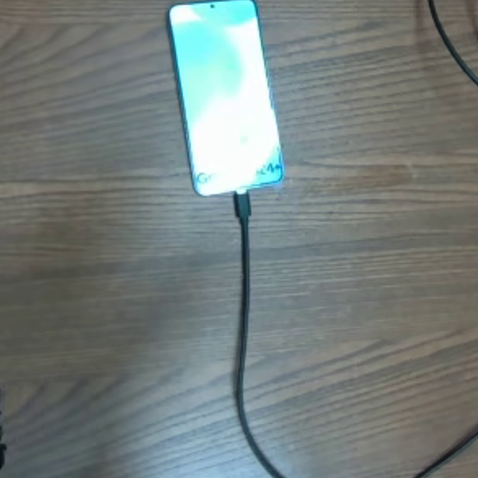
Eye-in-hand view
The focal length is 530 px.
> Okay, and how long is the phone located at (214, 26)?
It comes to about 6.1 inches.
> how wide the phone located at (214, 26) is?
About 2.9 inches.
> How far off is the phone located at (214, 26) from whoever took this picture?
I'd say 17.2 inches.
